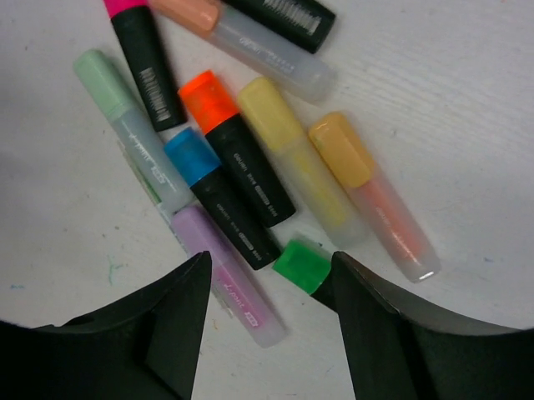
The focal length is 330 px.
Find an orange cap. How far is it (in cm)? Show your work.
Position in the image: (204, 96)
Edges: (193, 78), (221, 122)
Span in pixels = sqrt((221 - 193)^2 + (122 - 78)^2) = 52 px
Real span ≈ 3.1 cm
Distance from the camera = focal length * real span / span in pixels = 330 * 3.1 / 52 = 19.7 cm
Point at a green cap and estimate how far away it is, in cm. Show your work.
Position in the image: (301, 264)
Edges: (284, 252), (324, 280)
Span in pixels = sqrt((324 - 284)^2 + (280 - 252)^2) = 49 px
Real span ≈ 3.1 cm
Distance from the camera = focal length * real span / span in pixels = 330 * 3.1 / 49 = 20.9 cm
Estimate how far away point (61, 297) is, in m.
0.289
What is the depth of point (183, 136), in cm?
21.0
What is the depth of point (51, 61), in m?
0.233
